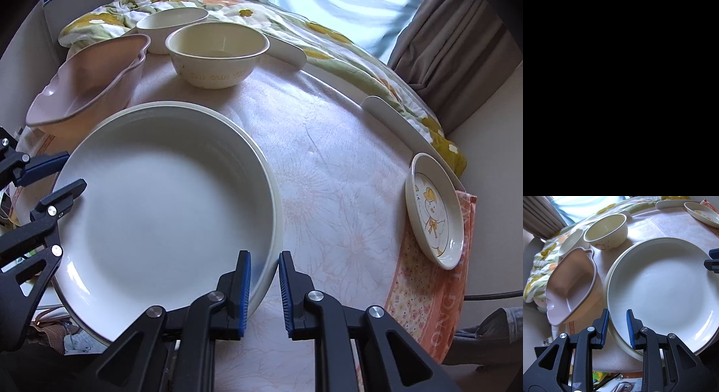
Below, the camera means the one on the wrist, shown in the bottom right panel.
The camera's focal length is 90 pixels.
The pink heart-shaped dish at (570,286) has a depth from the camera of 25.5 centimetres.
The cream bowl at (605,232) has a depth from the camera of 25.5 centimetres.
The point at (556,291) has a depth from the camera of 22.9 centimetres.
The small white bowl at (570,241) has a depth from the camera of 28.8 centimetres.
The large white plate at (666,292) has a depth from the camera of 14.7 centimetres.
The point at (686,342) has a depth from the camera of 9.2 centimetres.
